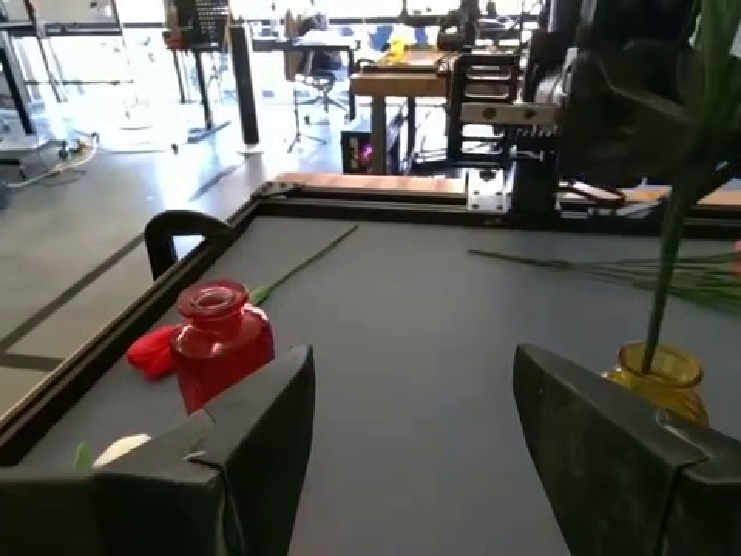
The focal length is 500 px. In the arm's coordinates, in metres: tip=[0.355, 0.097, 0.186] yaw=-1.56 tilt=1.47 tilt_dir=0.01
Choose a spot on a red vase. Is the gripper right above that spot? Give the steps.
Red vase: pixel (224, 334)
Going straight down, the gripper lands: below the picture
Gap right in the picture ≈ -0.083 m
Gap up in the picture ≈ 0.121 m
Picture right, in the arm's axes = (cos(yaw), sin(yaw)) = (cos(-1.56), sin(-1.56)) = (0.011, -1.000)
Picture up, in the arm's axes = (-sin(yaw), cos(yaw)) = (1.000, 0.011)
Move = gap right × picture right + gap up × picture up = -0.083 × (0.011, -1.000) + 0.121 × (1.000, 0.011) = (0.120, 0.084) m
Goal = tip + move = (0.355, 0.097) + (0.120, 0.084) = (0.475, 0.181) m
Distance to move = √(0.120² + 0.084²) = 0.146 m
Lined up (within 0.02 m)? 0.146 ≥ 0.02, so no
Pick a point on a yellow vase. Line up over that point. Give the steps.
Yellow vase: pixel (666, 386)
Going straight down, the gripper lands: below the picture
Gap right in the picture ≈ 0.124 m
Gap up in the picture ≈ 0.093 m
Picture right, in the arm's axes = (cos(yaw), sin(yaw)) = (cos(-1.56), sin(-1.56)) = (0.011, -1.000)
Picture up, in the arm's axes = (-sin(yaw), cos(yaw)) = (1.000, 0.011)
Move = gap right × picture right + gap up × picture up = 0.124 × (0.011, -1.000) + 0.093 × (1.000, 0.011) = (0.094, -0.123) m
Goal = tip + move = (0.355, 0.097) + (0.094, -0.123) = (0.449, -0.026) m
Distance to move = √(0.094² + (-0.123)²) = 0.155 m
Lined up before moving (within 0.02 m)? 0.155 ≥ 0.02, so no
